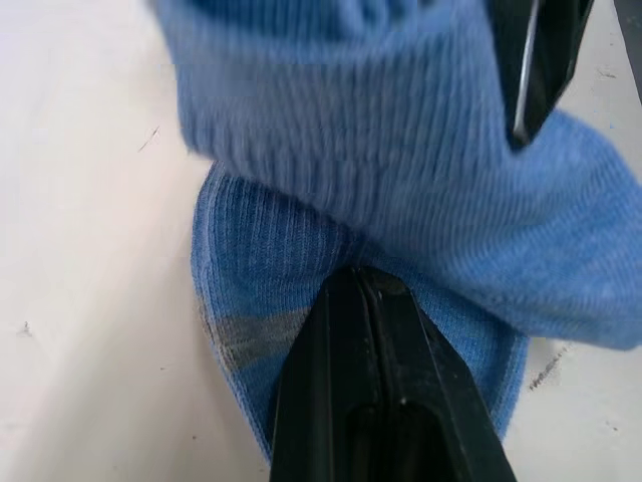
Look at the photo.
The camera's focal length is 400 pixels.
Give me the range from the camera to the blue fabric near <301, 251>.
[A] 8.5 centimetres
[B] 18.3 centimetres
A
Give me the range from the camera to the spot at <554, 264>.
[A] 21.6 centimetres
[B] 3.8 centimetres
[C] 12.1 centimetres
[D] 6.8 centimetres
D
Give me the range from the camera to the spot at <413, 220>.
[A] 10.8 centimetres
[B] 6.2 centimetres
B
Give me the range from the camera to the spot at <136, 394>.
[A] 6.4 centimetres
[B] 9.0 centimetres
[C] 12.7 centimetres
B
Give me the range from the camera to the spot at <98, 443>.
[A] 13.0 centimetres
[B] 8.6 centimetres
B
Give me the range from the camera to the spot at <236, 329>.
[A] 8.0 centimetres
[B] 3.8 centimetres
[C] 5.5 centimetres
A
